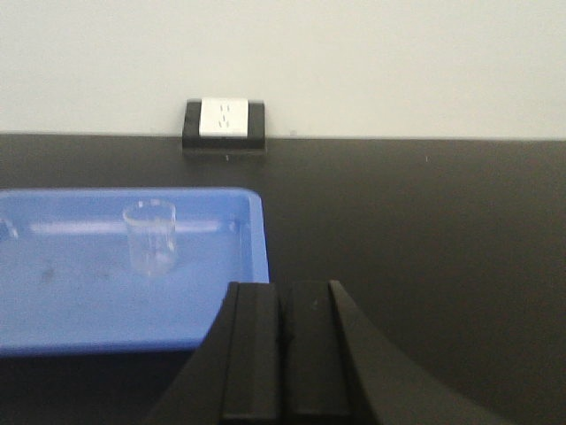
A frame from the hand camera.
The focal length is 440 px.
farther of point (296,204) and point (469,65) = point (469,65)
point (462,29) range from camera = 78 centimetres
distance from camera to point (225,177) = 67 centimetres
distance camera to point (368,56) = 80 centimetres
